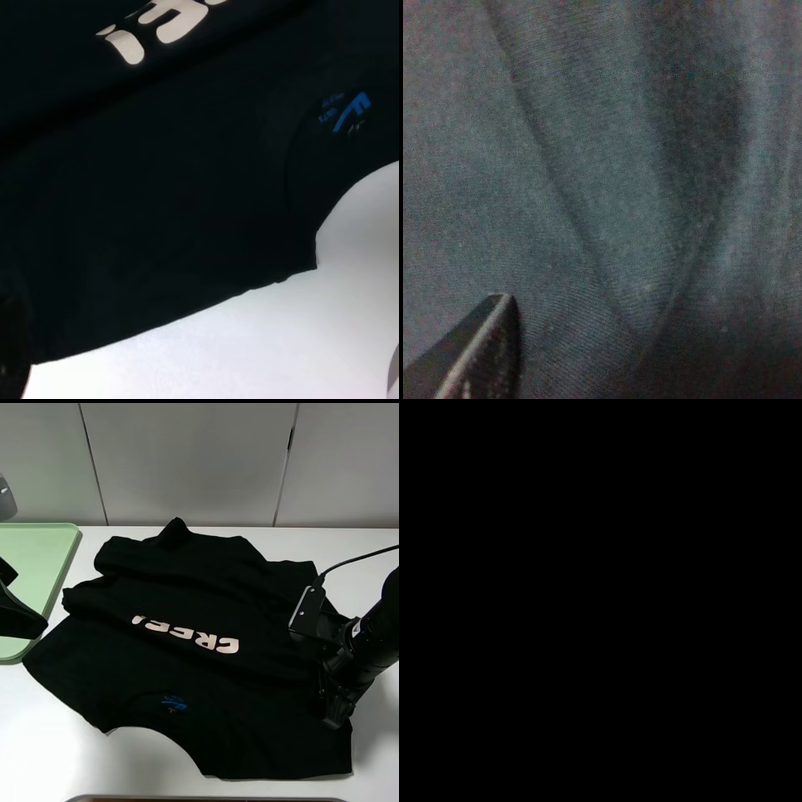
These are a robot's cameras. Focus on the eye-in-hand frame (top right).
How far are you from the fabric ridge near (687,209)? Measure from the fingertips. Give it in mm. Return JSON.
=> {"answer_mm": 35}
